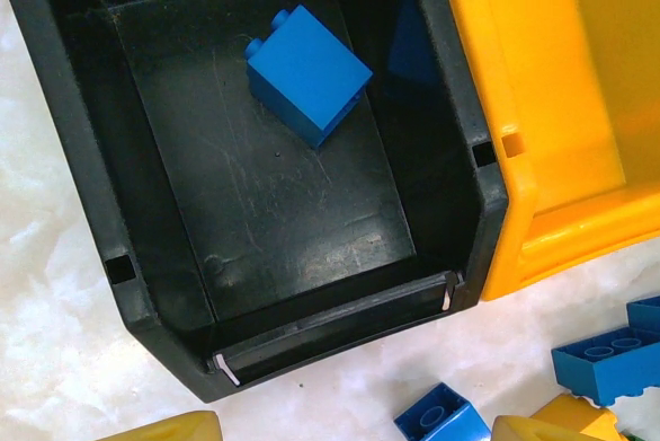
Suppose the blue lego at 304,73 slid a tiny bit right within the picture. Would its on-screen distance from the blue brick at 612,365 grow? no
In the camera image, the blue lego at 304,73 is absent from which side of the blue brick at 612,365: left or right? right
